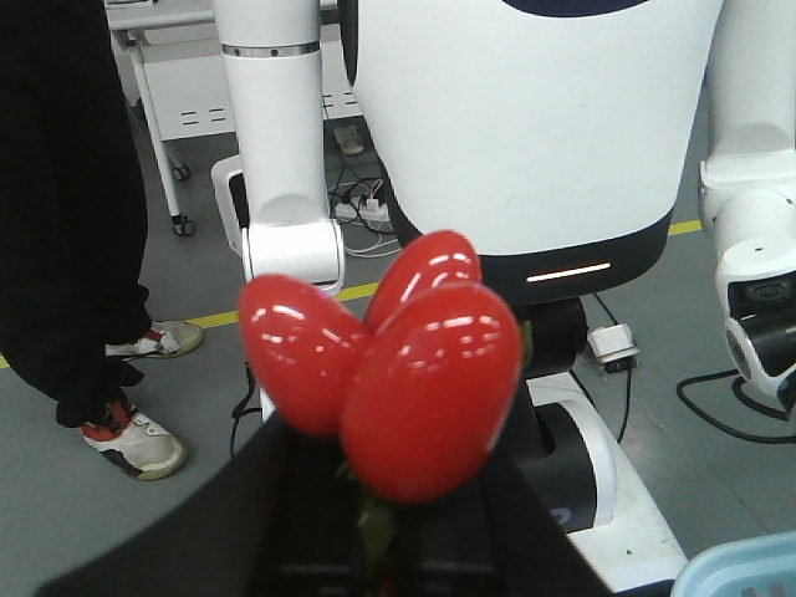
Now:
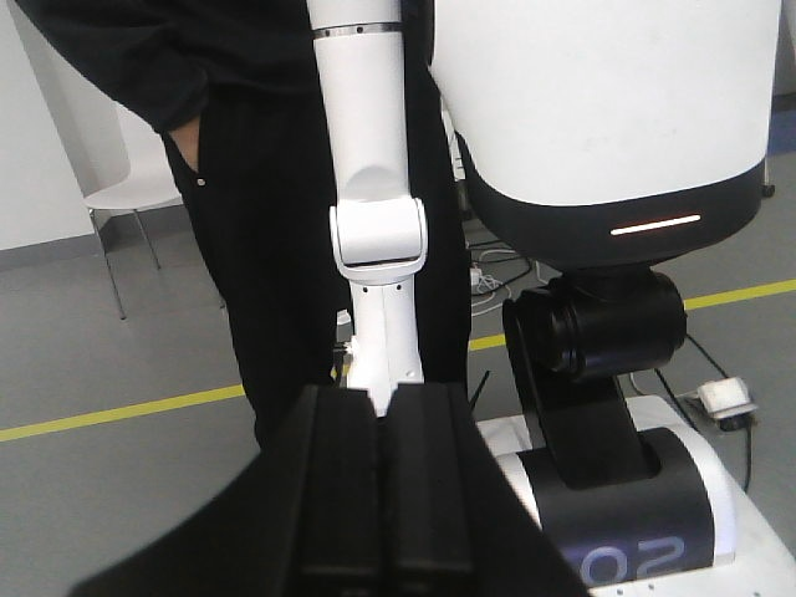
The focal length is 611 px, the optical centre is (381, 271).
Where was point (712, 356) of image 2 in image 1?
[604, 302]
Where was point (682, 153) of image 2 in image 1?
[599, 209]
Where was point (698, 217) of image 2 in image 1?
[608, 265]
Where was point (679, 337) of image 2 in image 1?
[581, 350]
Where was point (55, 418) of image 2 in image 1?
out of view
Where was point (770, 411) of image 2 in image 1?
[649, 353]
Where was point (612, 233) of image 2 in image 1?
[528, 280]
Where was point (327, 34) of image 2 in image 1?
[237, 53]
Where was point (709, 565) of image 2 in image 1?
[590, 526]
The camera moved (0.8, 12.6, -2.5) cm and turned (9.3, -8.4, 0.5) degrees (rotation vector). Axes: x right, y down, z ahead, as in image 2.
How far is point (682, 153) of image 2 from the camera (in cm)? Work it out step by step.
Same point in image 1: (599, 209)
Lens distortion: small
Without the rotation = (599, 209) rotated by (-9.3, 8.4, -0.5) degrees = (705, 305)
Shift in y = 305 - 153 = 152 px
Pixels from centre = 305 - 271 = 34 px
Depth = (focal length * move down - pixels from centre * move ahead) / shift = (611 * 12.6 - 34 * (-2.5)) / 152 = (7698.6 - (-85)) / 152 = 7783.6 / 152 = 51.2 cm
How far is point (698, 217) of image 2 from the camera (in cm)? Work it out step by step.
Same point in image 1: (608, 265)
Lens distortion: small
Without the rotation = (608, 265) rotated by (-9.3, 8.4, -0.5) degrees = (721, 366)
Shift in y = 366 - 217 = 149 px
Pixels from centre = 366 - 271 = 95 px
Depth = (focal length * move down - pixels from centre * move ahead) / shift = (611 * 12.6 - 95 * (-2.5)) / 149 = (7698.6 - (-237.5)) / 149 = 7936.1 / 149 = 53.3 cm
